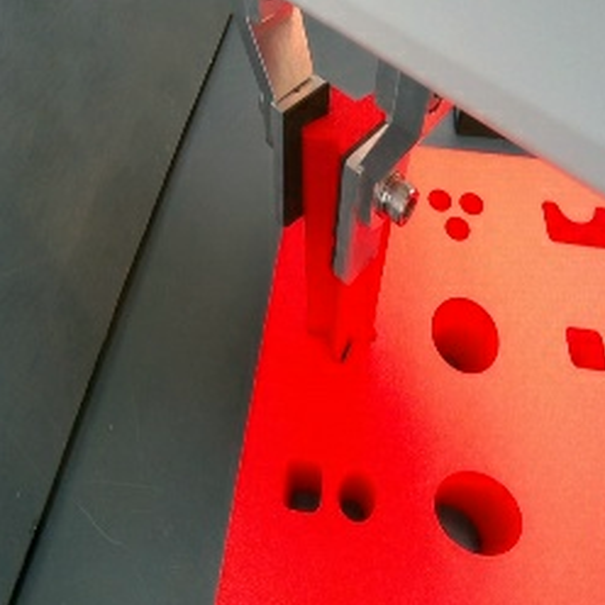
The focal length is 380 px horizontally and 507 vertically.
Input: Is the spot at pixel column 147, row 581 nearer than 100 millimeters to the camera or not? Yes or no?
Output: No
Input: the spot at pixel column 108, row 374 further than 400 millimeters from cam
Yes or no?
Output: No
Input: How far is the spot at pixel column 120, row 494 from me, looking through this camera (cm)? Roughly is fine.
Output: About 23 centimeters.
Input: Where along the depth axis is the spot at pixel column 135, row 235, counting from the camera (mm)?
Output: That's 298 millimeters.
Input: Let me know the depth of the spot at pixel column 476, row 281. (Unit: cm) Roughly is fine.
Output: 22 centimeters or so.
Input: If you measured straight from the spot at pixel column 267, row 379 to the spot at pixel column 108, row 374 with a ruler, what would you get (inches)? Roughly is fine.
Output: Close to 5 inches.
